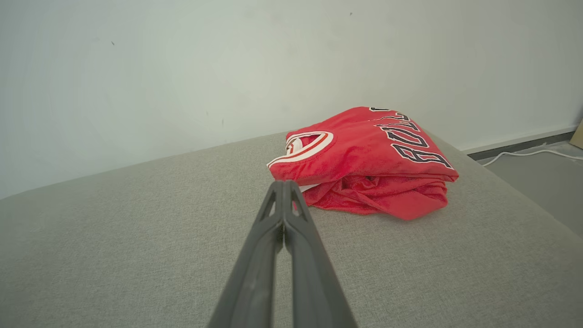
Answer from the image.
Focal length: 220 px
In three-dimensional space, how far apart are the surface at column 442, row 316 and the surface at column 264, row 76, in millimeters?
559 millimeters
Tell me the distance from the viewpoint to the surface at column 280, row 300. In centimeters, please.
20.2 centimeters
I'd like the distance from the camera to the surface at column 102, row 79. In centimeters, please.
52.8 centimeters
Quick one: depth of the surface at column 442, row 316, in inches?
6.7 inches
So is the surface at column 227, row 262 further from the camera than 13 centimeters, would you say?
yes
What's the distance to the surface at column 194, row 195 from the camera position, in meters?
0.330 meters
